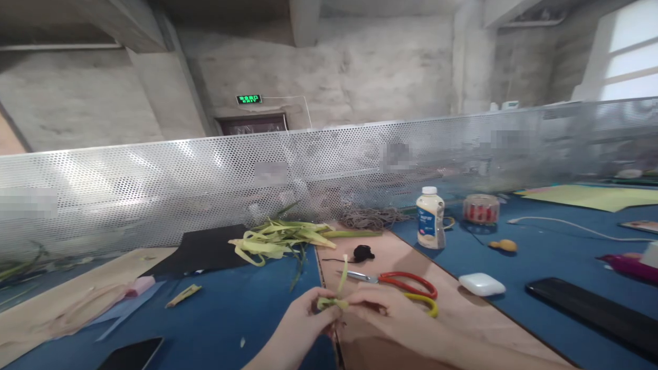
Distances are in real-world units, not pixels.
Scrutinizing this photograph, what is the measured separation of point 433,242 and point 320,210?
391 millimetres

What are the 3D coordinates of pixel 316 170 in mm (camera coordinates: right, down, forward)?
(-49, -74, 639)

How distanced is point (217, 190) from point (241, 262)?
339 mm

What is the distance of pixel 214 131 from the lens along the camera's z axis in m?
2.30

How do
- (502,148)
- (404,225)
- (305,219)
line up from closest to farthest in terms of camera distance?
(404,225), (305,219), (502,148)

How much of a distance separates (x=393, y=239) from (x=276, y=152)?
0.55 meters

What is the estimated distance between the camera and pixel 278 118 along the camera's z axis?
2.43 meters

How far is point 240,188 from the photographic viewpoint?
0.61 m

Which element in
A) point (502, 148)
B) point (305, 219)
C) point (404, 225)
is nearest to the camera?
point (404, 225)

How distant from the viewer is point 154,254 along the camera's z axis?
1.839ft

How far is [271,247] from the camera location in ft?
1.53

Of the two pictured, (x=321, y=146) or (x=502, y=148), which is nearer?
(x=321, y=146)

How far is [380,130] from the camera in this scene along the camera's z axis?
0.65m

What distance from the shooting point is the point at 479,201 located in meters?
0.57

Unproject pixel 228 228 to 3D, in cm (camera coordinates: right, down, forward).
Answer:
(-39.4, 22.8, 62.7)

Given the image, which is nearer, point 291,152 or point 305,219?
point 291,152

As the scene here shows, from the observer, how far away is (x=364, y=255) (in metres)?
0.44

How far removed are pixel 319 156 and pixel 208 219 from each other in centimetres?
53.2

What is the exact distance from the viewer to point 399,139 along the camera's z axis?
680mm

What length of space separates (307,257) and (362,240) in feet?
0.61

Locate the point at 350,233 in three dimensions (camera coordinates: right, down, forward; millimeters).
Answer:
(71, 223, 574)

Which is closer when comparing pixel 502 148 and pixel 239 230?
pixel 239 230

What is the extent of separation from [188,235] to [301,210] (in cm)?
45.7
